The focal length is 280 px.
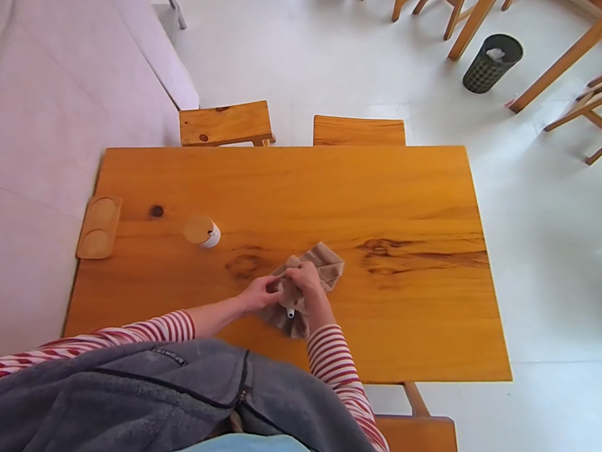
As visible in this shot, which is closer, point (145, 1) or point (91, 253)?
point (91, 253)

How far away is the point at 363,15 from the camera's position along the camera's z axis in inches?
86.17

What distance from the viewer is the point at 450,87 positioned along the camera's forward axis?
1.968 meters

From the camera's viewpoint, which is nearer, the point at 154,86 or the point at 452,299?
the point at 452,299

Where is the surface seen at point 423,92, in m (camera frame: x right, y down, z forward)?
(0.877, -0.958, 1.980)

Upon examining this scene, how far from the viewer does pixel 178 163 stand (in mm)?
889

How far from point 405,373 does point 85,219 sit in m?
1.020

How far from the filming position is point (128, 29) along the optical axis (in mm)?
1109

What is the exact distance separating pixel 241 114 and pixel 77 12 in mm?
641

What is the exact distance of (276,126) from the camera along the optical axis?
1.814 metres

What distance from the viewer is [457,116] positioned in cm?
197.4

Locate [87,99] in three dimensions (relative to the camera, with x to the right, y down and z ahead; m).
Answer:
(-0.677, -0.401, 0.878)

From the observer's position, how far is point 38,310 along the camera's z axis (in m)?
0.698

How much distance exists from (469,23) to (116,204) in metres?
2.245

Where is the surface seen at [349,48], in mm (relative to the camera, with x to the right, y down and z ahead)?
(370, -1358, 2116)

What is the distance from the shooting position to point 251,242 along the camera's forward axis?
2.708 ft

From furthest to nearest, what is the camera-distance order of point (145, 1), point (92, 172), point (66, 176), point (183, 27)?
point (183, 27) > point (145, 1) > point (92, 172) > point (66, 176)

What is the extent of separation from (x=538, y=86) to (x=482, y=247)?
1.523 metres

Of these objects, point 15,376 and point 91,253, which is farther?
point 91,253

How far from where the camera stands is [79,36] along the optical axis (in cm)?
83.8

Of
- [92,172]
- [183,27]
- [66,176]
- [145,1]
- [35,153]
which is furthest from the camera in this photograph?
[183,27]

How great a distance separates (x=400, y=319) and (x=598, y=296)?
1748 millimetres

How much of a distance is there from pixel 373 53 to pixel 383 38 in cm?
15.1
